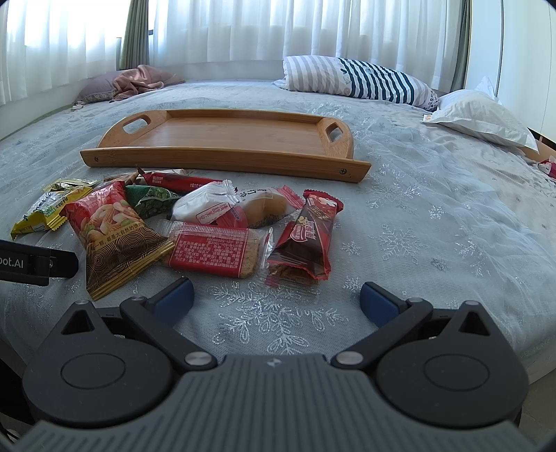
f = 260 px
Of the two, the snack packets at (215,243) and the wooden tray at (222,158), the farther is the wooden tray.
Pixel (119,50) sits 122.0 centimetres from the camera.
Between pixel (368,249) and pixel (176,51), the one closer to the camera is pixel (368,249).
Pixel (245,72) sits 155.2 centimetres from the camera.
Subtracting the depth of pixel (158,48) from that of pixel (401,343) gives -135.8 centimetres.
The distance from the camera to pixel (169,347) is 6.0 centimetres.
